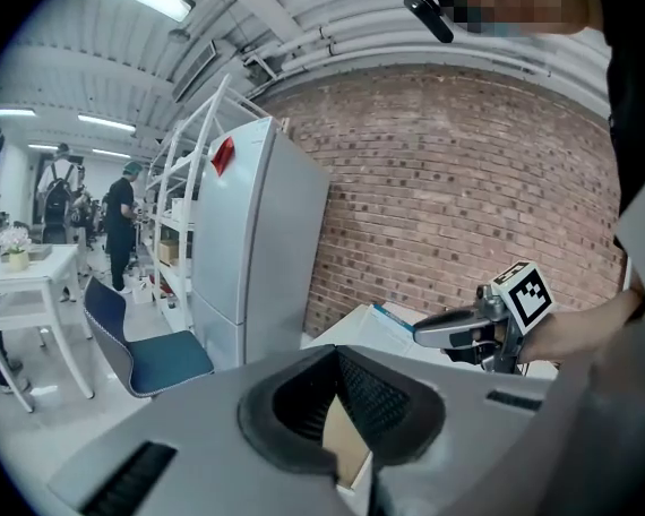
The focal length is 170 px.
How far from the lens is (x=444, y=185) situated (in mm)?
756

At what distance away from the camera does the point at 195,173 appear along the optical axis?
771 mm

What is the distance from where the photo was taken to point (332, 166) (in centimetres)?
108.1

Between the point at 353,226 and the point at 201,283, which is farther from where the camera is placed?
the point at 353,226

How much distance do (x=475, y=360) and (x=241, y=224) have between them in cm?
73.0

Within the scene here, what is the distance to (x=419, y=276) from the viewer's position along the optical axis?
837mm

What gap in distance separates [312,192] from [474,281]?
0.980m

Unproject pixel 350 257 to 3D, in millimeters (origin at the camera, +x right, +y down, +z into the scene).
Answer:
(169, -4, 1033)

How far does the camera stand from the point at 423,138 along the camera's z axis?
0.787 metres

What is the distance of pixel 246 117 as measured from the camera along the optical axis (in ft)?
3.165

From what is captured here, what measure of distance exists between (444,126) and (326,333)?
4.187 ft

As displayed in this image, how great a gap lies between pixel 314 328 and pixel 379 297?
537 millimetres

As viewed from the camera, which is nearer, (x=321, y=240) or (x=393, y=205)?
(x=393, y=205)

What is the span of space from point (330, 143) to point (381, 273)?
955 mm

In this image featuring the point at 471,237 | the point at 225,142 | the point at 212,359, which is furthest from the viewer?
the point at 212,359

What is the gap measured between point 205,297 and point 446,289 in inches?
49.23

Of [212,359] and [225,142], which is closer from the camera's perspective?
[225,142]

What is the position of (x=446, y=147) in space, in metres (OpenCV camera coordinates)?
(0.684, -0.629, 0.730)

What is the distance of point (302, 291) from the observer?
3.411 ft

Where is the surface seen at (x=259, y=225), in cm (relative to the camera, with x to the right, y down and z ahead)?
(-24.9, -12.8, 65.4)

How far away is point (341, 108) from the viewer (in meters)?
1.032

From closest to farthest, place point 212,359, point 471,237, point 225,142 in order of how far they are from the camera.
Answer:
point 225,142 < point 471,237 < point 212,359

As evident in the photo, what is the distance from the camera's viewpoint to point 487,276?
0.658m
